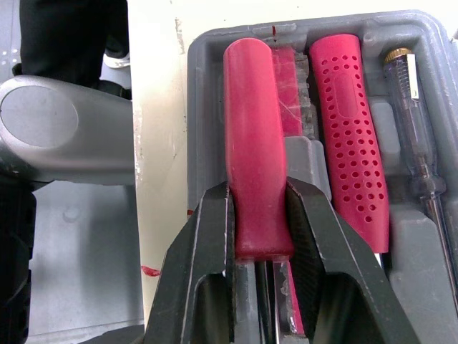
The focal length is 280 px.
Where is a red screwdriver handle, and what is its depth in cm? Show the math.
Location: (250, 122)
Opposite edges: (225, 152), (284, 148)
Size in pixels = √((284 - 225)² + (152 - 148)²) = 59 px
Real size ≈ 2.0 cm
Depth = focal length × real size / size in pixels = 280 × 2.0 / 59 = 9.5 cm
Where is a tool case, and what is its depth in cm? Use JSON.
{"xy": [204, 107], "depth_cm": 13.3}
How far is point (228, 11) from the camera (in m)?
0.159
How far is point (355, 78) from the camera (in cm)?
12.4
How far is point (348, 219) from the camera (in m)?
0.113
